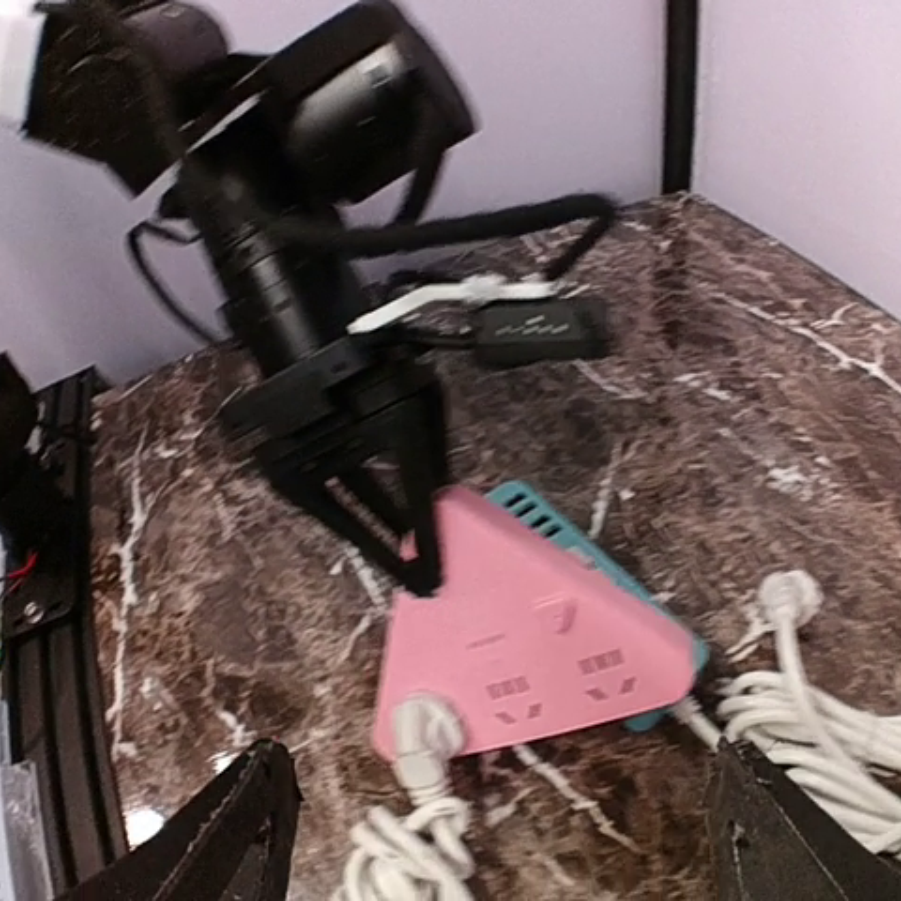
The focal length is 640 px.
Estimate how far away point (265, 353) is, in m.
0.24
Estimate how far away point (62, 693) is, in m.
0.33
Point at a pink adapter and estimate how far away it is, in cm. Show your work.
Pixel: (526, 642)
Endpoints: (392, 608), (632, 715)
Span in pixels = √((632 − 392)² + (715 − 608)²) = 263 px
True span ≈ 11.1 cm
Depth = focal length × true span ÷ span in pixels = 640 × 11.1 ÷ 263 = 27.0 cm
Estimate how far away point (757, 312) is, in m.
0.54
